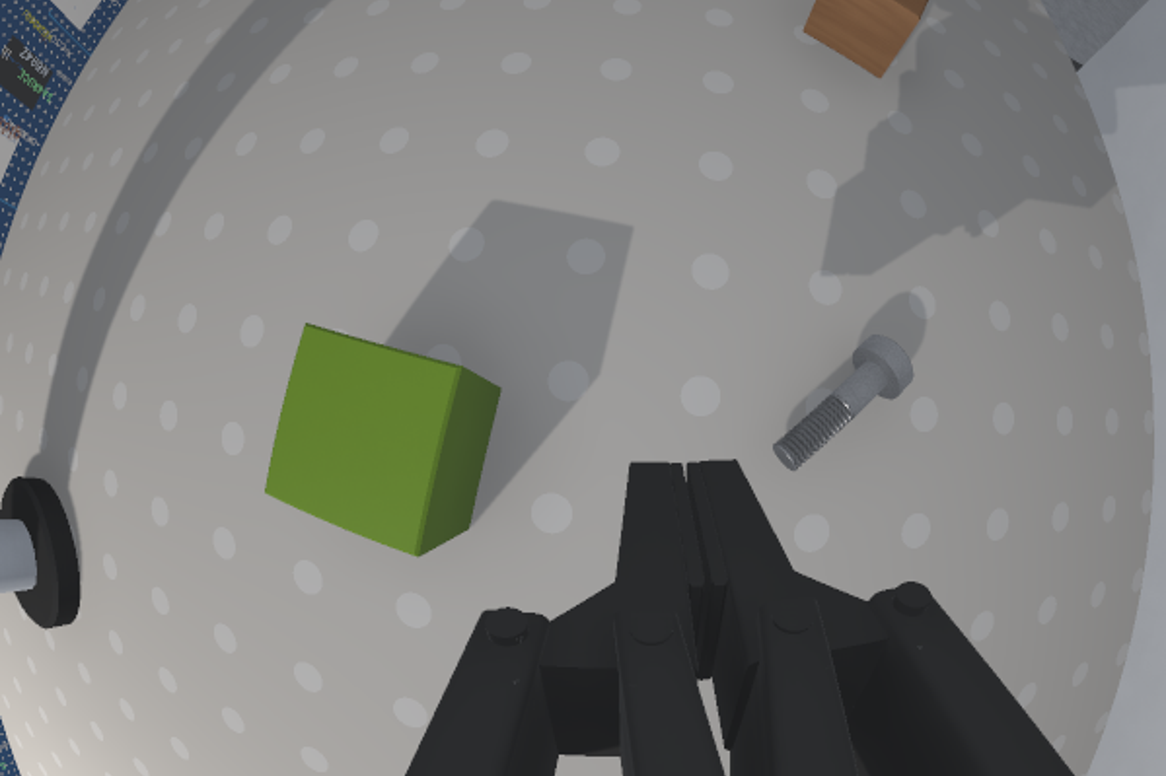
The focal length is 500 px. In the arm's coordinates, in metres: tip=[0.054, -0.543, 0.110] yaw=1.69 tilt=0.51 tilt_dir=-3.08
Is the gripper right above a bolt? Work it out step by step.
Bolt: pixel (847, 399)
Going straight down, the gripper lands at: (649, 482)
Offset right in the picture ≈ 0.064 m
Offset up in the picture ≈ 0.025 m
Picture right, in the arm's axes = (cos(yaw), sin(yaw)) = (cos(1.69), sin(1.69)) = (-0.119, 0.993)
Picture up, in the arm's axes = (-sin(yaw), cos(yaw)) = (-0.993, -0.119)
Move = offset right * picture right + offset up * picture up = 0.064 * (-0.119, 0.993) + 0.025 * (-0.993, -0.119) = (-0.032, 0.061) m
New position = tip + move = (0.054, -0.543) + (-0.032, 0.061) = (0.022, -0.482) m
Length of the move = sqrt((-0.032)^2 + 0.061^2) = 0.069 m
Lined up (within 0.02 m)? 0.069 >= 0.02, so no
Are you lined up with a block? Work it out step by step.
Block: pixel (382, 440)
Going straight down, the gripper lands at: (649, 482)
Offset right in the picture ≈ -0.070 m
Offset up in the picture ≈ 0.012 m
Picture right, in the arm's axes = (cos(yaw), sin(yaw)) = (cos(1.69), sin(1.69)) = (-0.119, 0.993)
Picture up, in the arm's axes = (-sin(yaw), cos(yaw)) = (-0.993, -0.119)
Move = offset right * picture right + offset up * picture up = -0.070 * (-0.119, 0.993) + 0.012 * (-0.993, -0.119) = (-0.004, -0.071) m
New position = tip + move = (0.054, -0.543) + (-0.004, -0.071) = (0.050, -0.614) m
Length of the move = sqrt((-0.004)^2 + (-0.071)^2) = 0.071 m
Lined up (within 0.02 m)? 0.071 >= 0.02, so no
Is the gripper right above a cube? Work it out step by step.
Cube: pixel (869, 4)
Going straight down, the gripper lands at: (649, 482)
Offset right in the picture ≈ 0.101 m
Offset up in the picture ≈ 0.191 m
Picture right, in the arm's axes = (cos(yaw), sin(yaw)) = (cos(1.69), sin(1.69)) = (-0.119, 0.993)
Picture up, in the arm's axes = (-sin(yaw), cos(yaw)) = (-0.993, -0.119)
Move = offset right * picture right + offset up * picture up = 0.101 * (-0.119, 0.993) + 0.191 * (-0.993, -0.119) = (-0.202, 0.078) m
New position = tip + move = (0.054, -0.543) + (-0.202, 0.078) = (-0.148, -0.465) m
Length of the move = sqrt((-0.202)^2 + 0.078^2) = 0.217 m
Lined up (within 0.02 m)? 0.217 >= 0.02, so no
